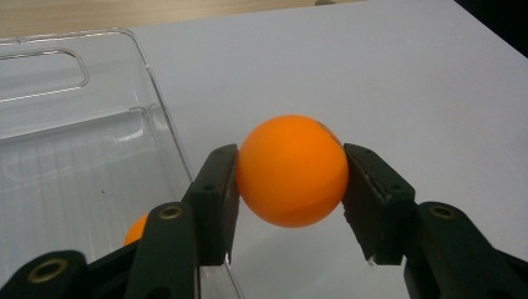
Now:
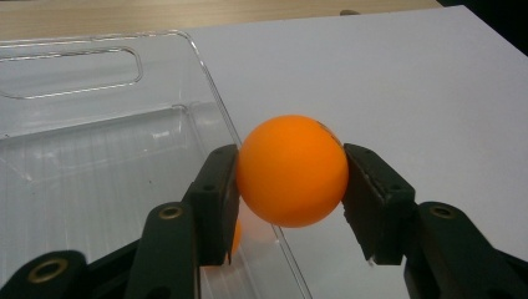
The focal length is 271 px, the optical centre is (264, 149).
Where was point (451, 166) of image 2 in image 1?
[427, 159]
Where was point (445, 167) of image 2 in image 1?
[420, 161]
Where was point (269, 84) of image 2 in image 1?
[236, 81]
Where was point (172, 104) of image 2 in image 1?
[131, 106]
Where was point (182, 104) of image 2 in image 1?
[140, 106]
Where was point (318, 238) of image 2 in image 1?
[285, 243]
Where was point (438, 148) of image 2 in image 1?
[414, 141]
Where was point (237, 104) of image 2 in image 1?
[201, 103]
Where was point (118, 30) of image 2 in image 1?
[77, 29]
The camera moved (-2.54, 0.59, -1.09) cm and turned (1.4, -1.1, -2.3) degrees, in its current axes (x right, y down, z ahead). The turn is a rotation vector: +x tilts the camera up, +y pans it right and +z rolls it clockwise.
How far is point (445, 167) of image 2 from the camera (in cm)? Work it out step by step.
In image 1: (420, 161)
Lens distortion: small
Corrected for the turn = (420, 161) rotated by (-1.4, 1.1, 2.3) degrees = (427, 174)
Shift in x = 427 − 445 = -18 px
Pixels from centre = 427 − 264 = 163 px
Depth = (focal length × move right − pixels from centre × move ahead) / shift = (271 × (-2.54) − 163 × (-1.09)) / (-18) = (-688.34 − (-177.67)) / (-18) = -510.67 / (-18) = 28.4 cm
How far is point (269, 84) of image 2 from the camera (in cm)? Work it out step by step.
In image 1: (236, 81)
Lens distortion: small
Corrected for the turn = (236, 81) rotated by (-1.4, 1.1, 2.3) degrees = (244, 87)
Shift in x = 244 − 269 = -25 px
Pixels from centre = 244 − 264 = -20 px
Depth = (focal length × move right − pixels from centre × move ahead) / shift = (271 × (-2.54) − (-20) × (-1.09)) / (-25) = (-688.34 − 21.8) / (-25) = -710.14 / (-25) = 28.4 cm
